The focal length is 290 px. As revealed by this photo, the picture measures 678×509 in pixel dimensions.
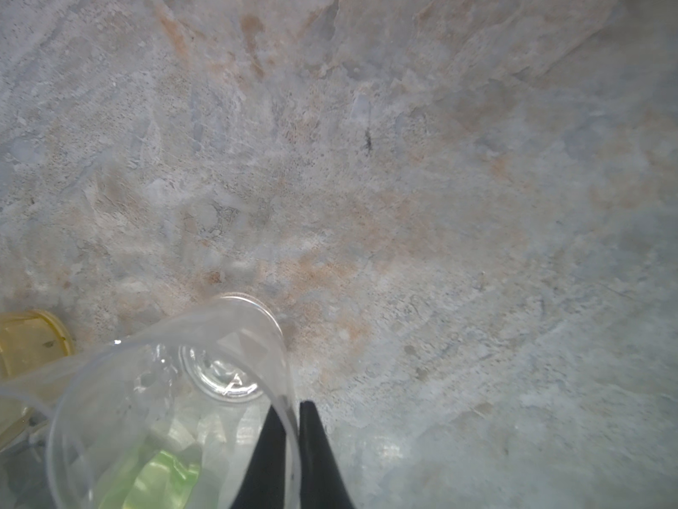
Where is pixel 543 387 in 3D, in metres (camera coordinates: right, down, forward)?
(0.099, 0.062, 0.161)

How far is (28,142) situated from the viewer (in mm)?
140

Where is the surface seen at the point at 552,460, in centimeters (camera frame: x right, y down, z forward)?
(10.6, 9.8, 16.5)

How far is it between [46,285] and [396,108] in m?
0.221

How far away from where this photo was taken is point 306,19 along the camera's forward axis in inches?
5.59

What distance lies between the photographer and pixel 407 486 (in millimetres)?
164

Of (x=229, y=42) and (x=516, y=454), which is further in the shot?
(x=516, y=454)

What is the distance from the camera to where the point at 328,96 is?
14.6 centimetres

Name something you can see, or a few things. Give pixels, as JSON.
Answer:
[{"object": "clear glass", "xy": [171, 397]}]

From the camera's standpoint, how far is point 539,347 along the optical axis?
16.0cm

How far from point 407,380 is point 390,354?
0.016m

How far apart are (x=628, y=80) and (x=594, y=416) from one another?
147 mm

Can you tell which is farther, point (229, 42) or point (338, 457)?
point (338, 457)

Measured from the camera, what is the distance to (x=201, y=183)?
14.6cm

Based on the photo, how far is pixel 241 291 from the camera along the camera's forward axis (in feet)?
0.498

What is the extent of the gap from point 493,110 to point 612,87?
49 mm

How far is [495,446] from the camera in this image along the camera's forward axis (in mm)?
163
